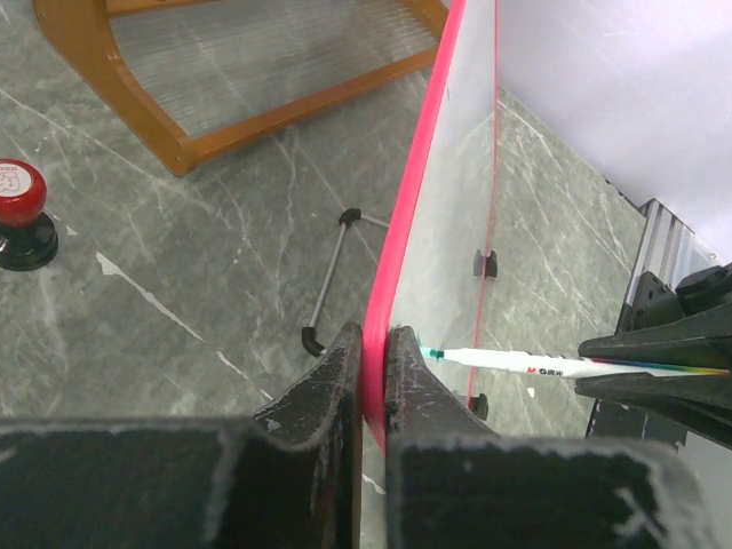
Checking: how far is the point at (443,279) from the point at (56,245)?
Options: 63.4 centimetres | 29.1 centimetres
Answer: 29.1 centimetres
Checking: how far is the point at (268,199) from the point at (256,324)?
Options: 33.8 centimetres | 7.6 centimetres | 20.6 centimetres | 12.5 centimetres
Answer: 12.5 centimetres
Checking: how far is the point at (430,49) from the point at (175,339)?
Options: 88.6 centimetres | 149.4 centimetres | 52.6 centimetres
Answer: 52.6 centimetres
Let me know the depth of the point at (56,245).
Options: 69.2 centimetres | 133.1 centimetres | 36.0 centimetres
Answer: 36.0 centimetres
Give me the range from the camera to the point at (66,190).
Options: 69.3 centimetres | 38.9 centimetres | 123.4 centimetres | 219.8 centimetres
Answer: 38.9 centimetres
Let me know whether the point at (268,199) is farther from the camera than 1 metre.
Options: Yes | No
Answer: No
